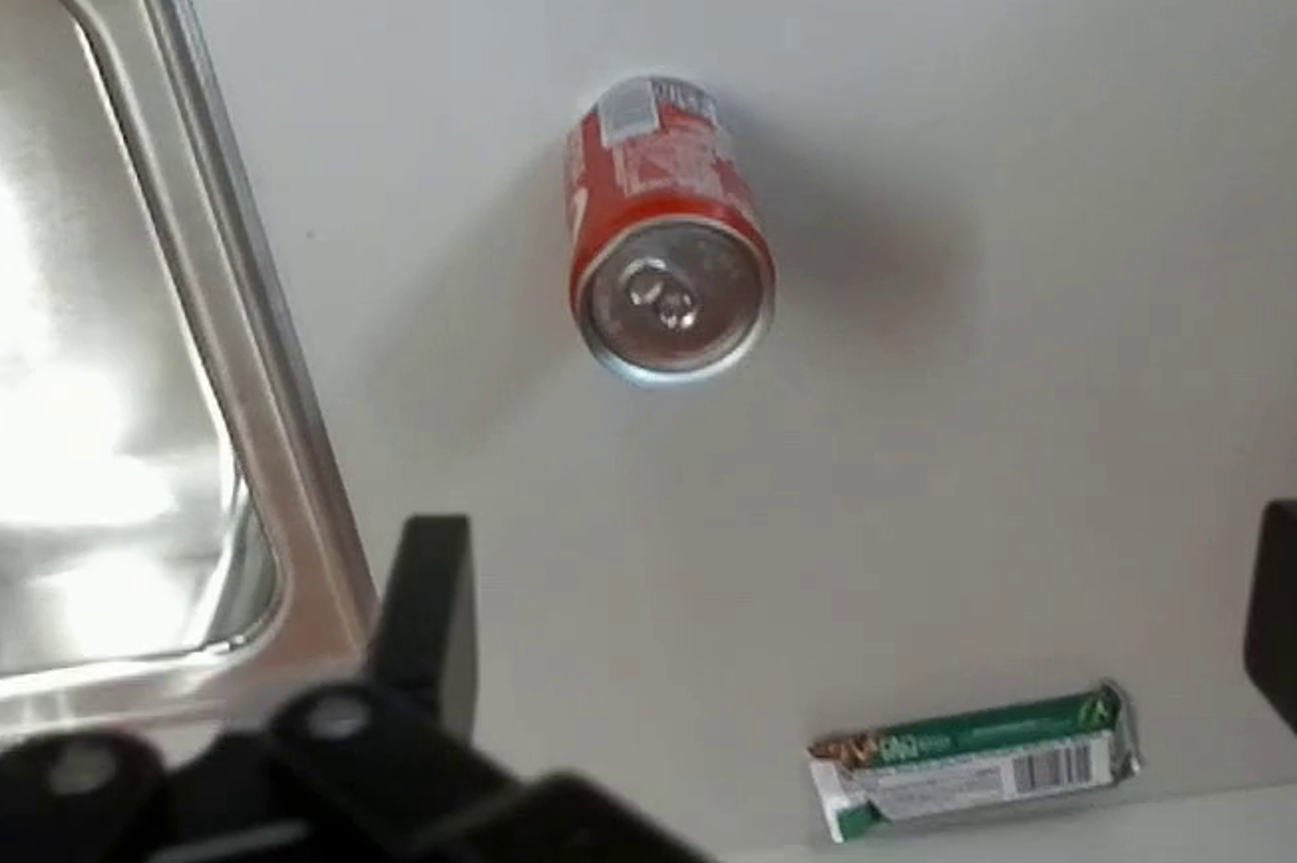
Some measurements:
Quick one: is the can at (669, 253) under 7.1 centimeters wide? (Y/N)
Y
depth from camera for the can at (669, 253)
about 38.6 centimeters
